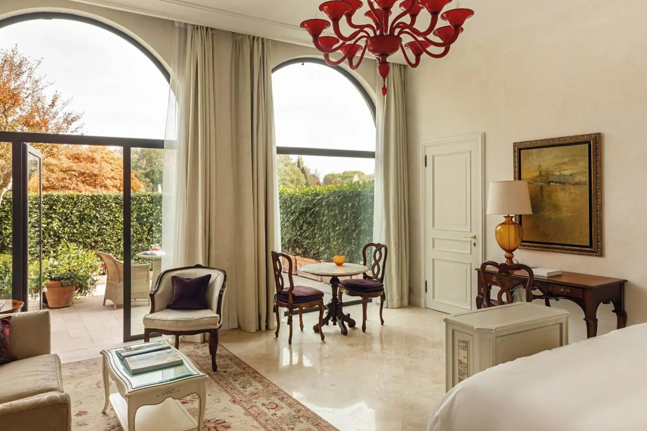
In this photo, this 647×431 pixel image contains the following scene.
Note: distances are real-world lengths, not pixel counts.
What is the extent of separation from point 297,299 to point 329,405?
1517 mm

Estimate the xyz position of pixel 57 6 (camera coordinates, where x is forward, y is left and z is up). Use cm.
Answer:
(421, 241, 189)

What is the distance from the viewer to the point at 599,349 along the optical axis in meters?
2.49

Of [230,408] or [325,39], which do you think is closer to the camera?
[325,39]

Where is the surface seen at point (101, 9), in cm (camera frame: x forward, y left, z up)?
(442, 211, 196)

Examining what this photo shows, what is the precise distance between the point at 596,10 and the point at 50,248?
17.8 ft

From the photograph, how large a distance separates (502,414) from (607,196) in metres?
3.26

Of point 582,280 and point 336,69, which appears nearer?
point 582,280

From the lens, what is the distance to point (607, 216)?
442 centimetres

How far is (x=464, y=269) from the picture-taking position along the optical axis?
19.0ft

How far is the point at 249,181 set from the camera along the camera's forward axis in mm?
5118

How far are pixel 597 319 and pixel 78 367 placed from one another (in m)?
4.52

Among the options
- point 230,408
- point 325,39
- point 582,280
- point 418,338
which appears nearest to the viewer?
point 325,39

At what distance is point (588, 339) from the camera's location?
275cm

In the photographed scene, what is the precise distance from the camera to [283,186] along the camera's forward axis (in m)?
5.76

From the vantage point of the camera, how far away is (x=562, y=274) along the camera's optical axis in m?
4.56

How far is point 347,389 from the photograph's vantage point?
366cm

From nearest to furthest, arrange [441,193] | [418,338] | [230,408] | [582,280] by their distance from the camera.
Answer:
[230,408]
[582,280]
[418,338]
[441,193]

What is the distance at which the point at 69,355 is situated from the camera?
4370mm

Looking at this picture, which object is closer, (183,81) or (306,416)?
(306,416)

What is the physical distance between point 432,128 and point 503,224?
1.75 m

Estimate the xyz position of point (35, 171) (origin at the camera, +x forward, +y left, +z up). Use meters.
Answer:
(4.27, 2.61, 0.40)

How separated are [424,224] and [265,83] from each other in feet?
8.99
